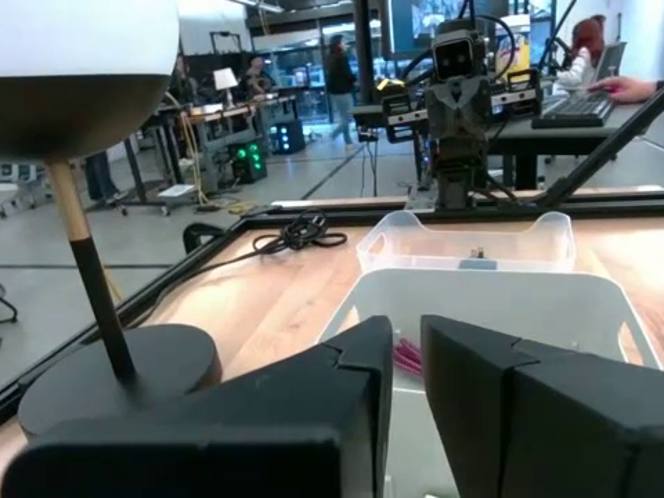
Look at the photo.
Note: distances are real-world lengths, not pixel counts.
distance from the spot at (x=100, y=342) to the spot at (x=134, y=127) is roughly 9.0 in
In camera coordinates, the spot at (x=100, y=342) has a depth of 17.2 in.
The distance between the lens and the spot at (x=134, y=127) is 12.3 in.
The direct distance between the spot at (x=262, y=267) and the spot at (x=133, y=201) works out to 160.8 in.
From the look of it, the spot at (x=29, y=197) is 189.9 in from the camera.
